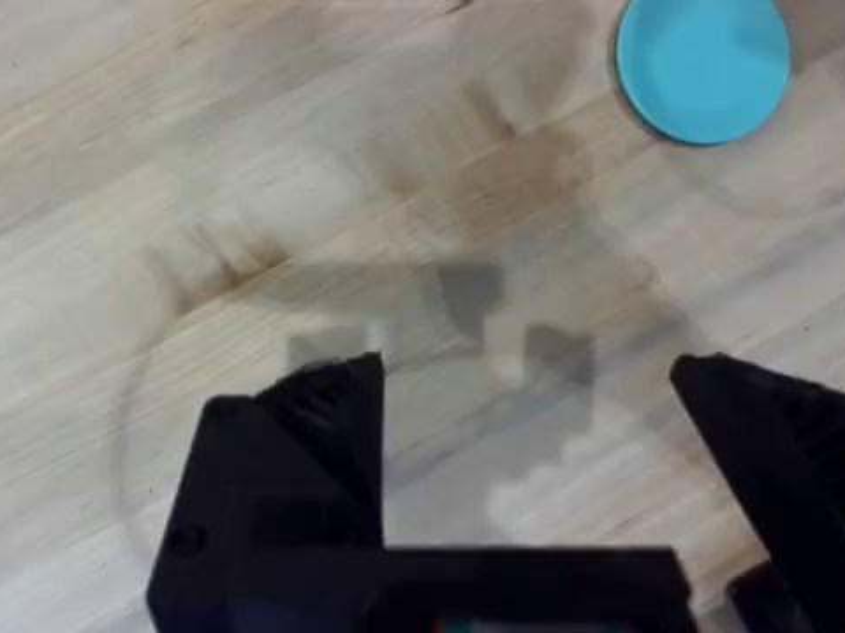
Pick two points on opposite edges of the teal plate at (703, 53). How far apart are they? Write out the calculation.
True size ≈ 11.3 cm
Edge pixels: (618, 72), (789, 72)
Size in pixels = 789 - 618 = 171 px
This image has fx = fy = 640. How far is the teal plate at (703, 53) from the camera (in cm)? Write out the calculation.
Distance from the camera = focal length * true size / size in pixels = 640 * 11.3 / 171 = 42.3 cm
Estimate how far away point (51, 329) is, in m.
0.383
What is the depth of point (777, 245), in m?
0.420
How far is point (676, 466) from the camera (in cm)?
41.2
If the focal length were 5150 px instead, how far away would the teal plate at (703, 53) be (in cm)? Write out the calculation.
Distance from the camera = focal length * true size / size in pixels = 5150 * 11.3 / 171 = 340.3 cm
